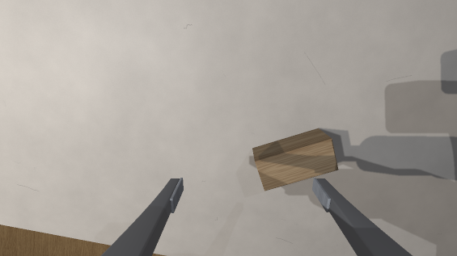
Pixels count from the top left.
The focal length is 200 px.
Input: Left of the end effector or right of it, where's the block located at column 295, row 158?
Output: right
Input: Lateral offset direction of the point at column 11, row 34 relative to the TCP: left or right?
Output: left
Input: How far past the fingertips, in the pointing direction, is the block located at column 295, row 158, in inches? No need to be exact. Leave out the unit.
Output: 2
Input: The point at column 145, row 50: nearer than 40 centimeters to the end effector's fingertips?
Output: Yes
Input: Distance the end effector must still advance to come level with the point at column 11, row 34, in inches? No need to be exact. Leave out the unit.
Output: 4
